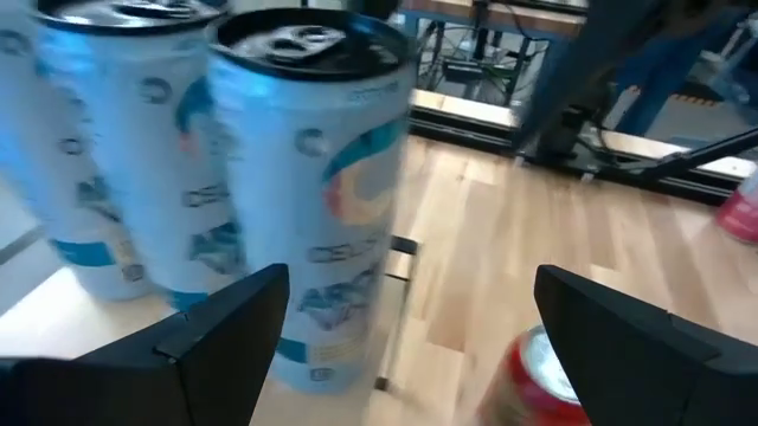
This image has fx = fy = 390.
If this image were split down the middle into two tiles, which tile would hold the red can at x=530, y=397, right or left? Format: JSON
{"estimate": "right"}
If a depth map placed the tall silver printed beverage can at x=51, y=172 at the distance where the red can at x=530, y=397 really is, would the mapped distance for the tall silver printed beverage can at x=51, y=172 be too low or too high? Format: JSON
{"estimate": "too high"}
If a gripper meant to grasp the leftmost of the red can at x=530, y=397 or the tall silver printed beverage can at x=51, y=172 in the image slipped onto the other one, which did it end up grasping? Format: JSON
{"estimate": "the red can"}
